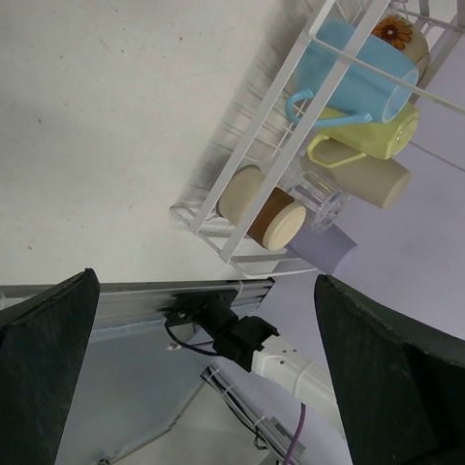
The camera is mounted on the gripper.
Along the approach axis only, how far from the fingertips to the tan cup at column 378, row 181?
Close to 29.0 cm.
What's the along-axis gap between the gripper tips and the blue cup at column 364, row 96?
26.1 cm.
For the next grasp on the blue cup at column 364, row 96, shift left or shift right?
Looks like right.
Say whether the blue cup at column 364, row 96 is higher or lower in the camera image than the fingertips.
In the camera image, the blue cup at column 364, row 96 appears higher than the fingertips.
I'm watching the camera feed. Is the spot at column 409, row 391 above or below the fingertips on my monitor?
In the photo, the spot at column 409, row 391 is below the fingertips.
